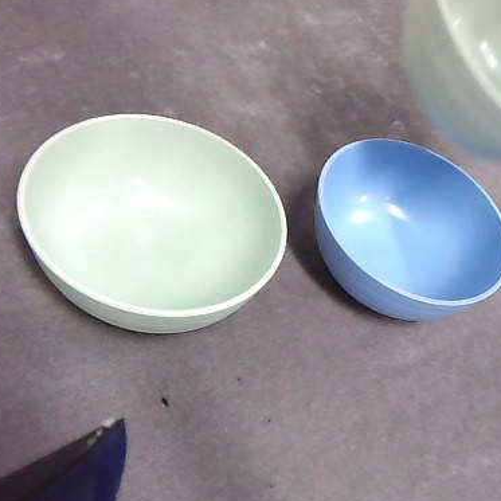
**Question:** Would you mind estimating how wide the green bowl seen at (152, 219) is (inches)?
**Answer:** About 5.4 inches

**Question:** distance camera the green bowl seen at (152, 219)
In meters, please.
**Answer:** About 0.377 meters

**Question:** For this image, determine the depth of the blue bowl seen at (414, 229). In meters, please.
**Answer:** About 0.452 meters

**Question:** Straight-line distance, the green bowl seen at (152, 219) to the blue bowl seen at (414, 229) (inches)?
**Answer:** About 7.4 inches

